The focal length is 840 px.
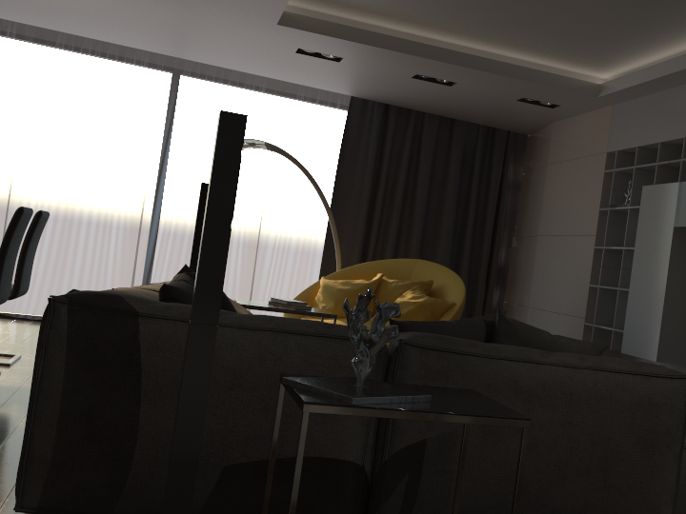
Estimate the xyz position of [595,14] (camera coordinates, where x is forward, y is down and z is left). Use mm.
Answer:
(5192, -1555, -1603)

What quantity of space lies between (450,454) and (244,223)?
6.04 meters

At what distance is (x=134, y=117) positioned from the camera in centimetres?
817

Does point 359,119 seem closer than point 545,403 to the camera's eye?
No

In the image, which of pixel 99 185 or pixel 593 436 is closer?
pixel 593 436

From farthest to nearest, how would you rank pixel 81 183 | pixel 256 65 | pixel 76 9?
pixel 81 183 > pixel 256 65 > pixel 76 9

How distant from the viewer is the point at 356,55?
6.58 m

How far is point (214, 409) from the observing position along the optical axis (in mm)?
2667

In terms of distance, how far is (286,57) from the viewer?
7051 millimetres

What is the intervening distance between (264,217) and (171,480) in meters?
6.26

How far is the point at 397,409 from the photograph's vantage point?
6.85 feet

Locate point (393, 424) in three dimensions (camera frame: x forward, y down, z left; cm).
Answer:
(273, 54, -16)

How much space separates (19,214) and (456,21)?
10.1ft

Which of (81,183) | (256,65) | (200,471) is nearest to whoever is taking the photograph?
(200,471)

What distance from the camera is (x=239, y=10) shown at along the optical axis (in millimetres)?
5891

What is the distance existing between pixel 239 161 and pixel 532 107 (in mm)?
5478

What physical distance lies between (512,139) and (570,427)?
6470mm

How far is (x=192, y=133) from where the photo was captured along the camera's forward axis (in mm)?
8354

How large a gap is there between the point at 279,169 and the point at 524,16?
368 cm

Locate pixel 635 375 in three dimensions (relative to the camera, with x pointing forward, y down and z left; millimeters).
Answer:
(2758, 407, -993)

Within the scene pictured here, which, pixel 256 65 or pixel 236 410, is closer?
pixel 236 410

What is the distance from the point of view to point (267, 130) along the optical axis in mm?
8495

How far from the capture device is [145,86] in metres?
8.18
